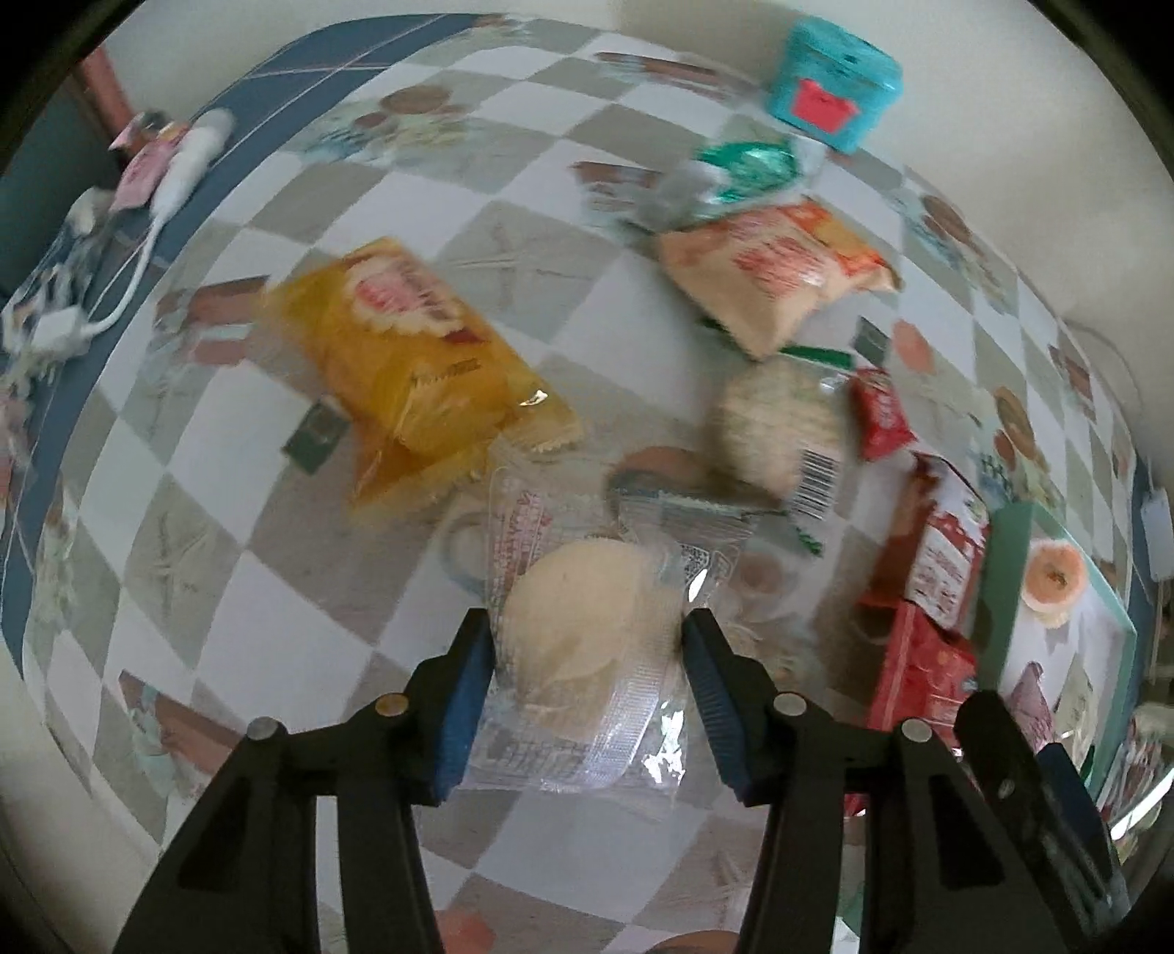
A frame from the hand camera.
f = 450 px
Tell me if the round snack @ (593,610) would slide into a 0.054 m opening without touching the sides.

yes

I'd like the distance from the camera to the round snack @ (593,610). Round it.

~10 cm

